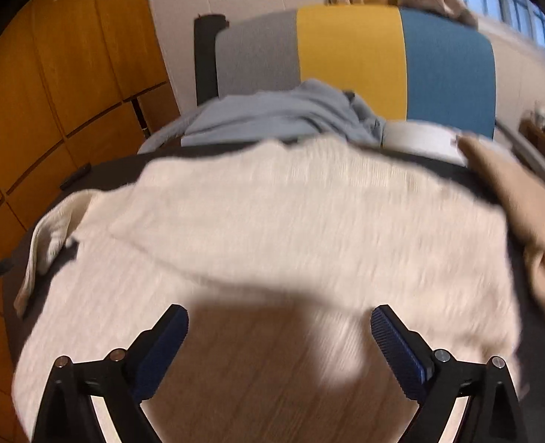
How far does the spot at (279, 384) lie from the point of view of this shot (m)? 0.10
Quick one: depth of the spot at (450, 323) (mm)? 99
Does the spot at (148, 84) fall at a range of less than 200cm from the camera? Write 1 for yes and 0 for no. 1
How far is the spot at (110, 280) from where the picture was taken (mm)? 177
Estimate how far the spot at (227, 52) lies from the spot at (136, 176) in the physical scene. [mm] 722
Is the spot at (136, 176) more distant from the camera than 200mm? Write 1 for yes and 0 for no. 1
